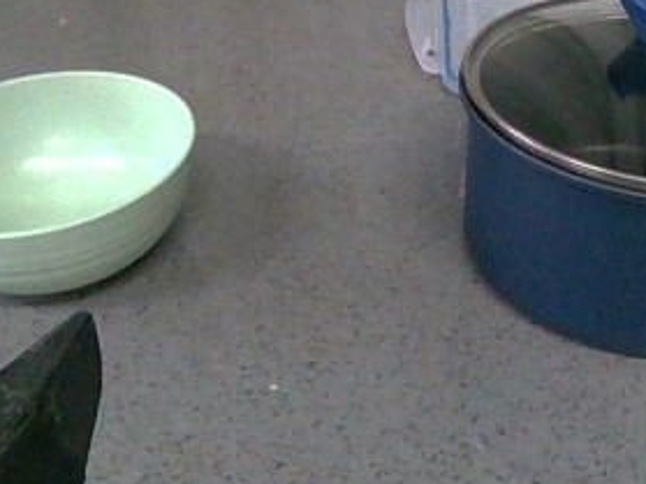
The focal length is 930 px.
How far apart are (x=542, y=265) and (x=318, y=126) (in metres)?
0.201

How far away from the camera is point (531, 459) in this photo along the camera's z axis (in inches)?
13.32

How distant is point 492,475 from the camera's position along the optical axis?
33.4 cm

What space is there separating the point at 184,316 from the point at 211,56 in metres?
0.254

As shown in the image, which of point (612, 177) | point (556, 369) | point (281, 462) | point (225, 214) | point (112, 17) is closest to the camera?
point (612, 177)

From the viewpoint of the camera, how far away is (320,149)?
0.511 meters

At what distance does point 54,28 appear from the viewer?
65.0 centimetres

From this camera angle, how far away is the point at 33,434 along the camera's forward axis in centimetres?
8.7

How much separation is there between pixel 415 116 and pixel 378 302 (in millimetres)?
163

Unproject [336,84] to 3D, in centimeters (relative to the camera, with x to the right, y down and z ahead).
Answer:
(0.9, -9.9, 57.0)

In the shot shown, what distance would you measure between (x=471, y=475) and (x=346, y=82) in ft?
0.991

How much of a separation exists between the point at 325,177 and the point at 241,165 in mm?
47

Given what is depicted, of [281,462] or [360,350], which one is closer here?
[281,462]

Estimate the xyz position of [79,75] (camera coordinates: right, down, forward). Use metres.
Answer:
(-0.121, -0.084, 0.463)

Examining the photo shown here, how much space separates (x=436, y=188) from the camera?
476 millimetres

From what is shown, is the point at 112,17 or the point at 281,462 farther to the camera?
the point at 112,17

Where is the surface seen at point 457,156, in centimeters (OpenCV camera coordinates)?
(7.4, -4.7, 50.0)

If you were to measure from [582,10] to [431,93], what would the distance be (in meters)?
0.144

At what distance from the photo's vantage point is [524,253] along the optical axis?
0.375 metres

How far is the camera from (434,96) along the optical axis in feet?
1.821

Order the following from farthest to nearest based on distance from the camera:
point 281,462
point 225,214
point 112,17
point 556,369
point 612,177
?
point 112,17 > point 225,214 > point 556,369 > point 281,462 > point 612,177

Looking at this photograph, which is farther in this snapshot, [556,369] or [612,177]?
[556,369]

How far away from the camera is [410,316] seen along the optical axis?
402 mm
